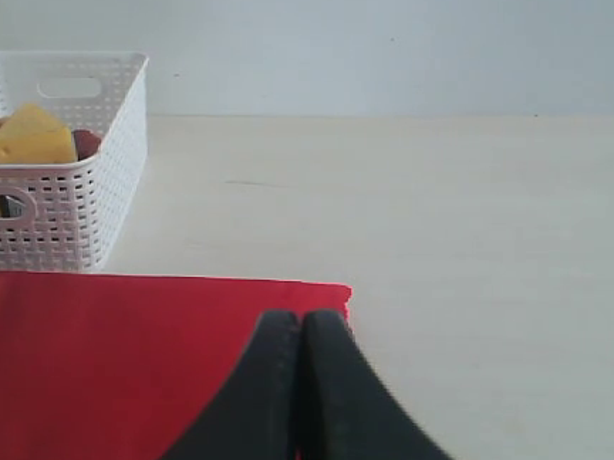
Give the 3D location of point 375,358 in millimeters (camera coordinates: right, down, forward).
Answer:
(39, 73, 412)

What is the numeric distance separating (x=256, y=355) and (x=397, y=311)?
355 millimetres

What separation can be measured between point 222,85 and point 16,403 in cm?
39.7

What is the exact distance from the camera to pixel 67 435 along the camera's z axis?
1.153ft

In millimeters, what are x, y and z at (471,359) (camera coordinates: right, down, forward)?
(94, 74, 414)

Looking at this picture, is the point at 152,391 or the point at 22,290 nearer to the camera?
the point at 152,391

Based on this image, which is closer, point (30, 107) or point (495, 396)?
point (495, 396)

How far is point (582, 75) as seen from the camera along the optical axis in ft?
2.226

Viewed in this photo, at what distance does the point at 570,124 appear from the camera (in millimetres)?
683

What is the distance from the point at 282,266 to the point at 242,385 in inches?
15.46

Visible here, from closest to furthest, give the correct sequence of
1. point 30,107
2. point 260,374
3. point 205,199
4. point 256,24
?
point 260,374
point 30,107
point 205,199
point 256,24

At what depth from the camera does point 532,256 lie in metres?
0.499

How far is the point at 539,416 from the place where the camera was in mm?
380

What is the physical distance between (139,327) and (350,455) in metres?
0.348

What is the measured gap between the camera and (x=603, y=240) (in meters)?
0.515

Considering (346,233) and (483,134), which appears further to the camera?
(483,134)

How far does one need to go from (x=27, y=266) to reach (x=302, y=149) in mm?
269

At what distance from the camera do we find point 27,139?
459 millimetres

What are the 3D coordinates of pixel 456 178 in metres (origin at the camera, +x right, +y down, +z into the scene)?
(0.127, -0.044, 0.593)

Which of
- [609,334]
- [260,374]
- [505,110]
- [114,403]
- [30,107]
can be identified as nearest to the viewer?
[260,374]

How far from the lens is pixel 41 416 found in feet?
1.183

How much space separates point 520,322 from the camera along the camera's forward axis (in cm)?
44.0

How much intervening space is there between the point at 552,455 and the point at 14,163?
0.360 meters
